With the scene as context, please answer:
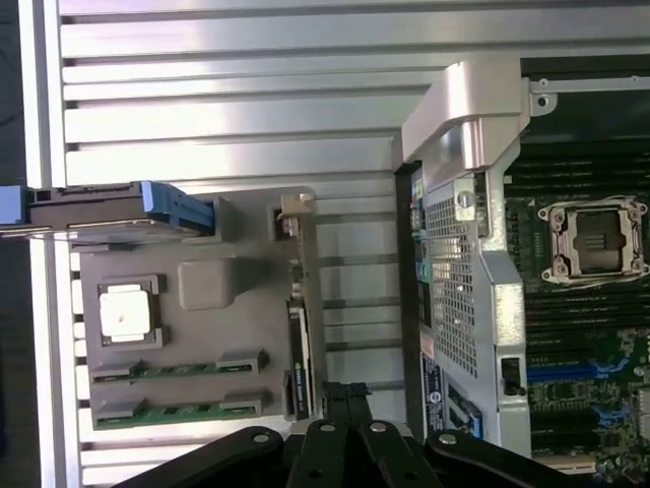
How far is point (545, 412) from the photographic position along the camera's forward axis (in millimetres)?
360

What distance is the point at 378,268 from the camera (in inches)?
14.81

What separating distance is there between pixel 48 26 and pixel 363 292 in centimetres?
38.7

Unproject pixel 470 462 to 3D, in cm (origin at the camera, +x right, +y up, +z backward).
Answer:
(3.4, -4.9, -9.2)

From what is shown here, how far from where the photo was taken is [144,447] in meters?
0.37

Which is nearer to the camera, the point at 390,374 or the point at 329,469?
the point at 329,469

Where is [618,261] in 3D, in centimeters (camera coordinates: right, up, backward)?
(26.7, -1.2, -36.0)

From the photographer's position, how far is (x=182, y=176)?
37.3 cm

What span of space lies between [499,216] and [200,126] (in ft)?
0.92

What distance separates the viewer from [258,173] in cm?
37.5

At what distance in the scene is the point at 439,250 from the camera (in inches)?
11.54

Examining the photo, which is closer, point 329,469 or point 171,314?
point 329,469

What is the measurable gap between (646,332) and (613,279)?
0.06m

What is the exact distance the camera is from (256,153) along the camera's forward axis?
0.38 meters

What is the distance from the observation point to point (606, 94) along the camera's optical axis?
0.723ft

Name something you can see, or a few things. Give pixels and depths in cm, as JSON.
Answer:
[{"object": "grey holder", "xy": [208, 281], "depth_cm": 22.8}, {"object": "ram", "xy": [199, 370], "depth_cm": 35.3}]

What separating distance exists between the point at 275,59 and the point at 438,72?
15.5cm
